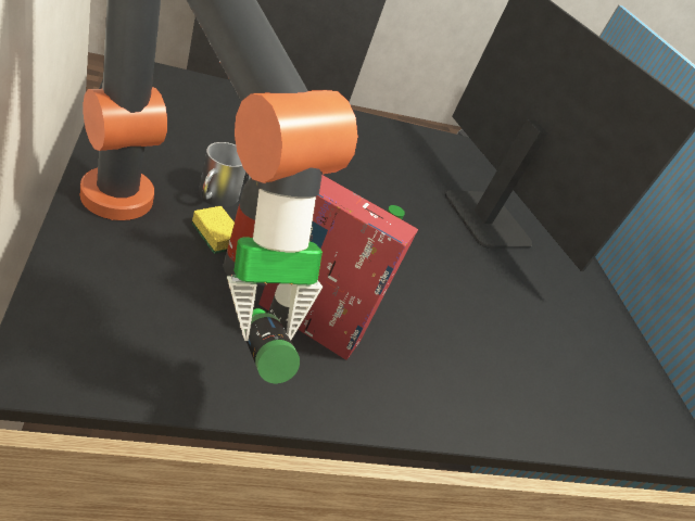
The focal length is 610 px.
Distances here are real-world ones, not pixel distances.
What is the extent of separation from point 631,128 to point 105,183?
102.1 cm

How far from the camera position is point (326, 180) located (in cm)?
97.5

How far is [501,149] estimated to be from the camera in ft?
5.08

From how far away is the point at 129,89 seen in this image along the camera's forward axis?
1.01 meters

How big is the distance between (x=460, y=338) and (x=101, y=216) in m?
0.74

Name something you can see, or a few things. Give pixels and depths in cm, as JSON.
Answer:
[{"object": "monitor", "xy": [564, 131], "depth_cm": 137.0}, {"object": "bottle", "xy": [272, 348], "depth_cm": 77.2}, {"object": "mug", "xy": [222, 176], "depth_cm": 123.4}, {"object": "box", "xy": [350, 265], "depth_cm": 97.5}]

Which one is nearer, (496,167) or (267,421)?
(267,421)

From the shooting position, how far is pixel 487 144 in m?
1.59

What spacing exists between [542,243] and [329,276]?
80.3 centimetres

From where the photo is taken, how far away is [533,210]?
1.45m

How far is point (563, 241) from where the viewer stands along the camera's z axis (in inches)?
54.08

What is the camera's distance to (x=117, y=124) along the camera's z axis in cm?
102.5

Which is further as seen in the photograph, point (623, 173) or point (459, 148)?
point (459, 148)

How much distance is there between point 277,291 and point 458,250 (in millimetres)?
591

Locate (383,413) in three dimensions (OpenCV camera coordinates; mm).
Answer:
(60, 255, 1024)

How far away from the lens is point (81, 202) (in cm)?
115.2

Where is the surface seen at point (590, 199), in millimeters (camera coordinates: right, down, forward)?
(508, -129, 1309)

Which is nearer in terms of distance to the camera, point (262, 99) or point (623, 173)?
point (262, 99)
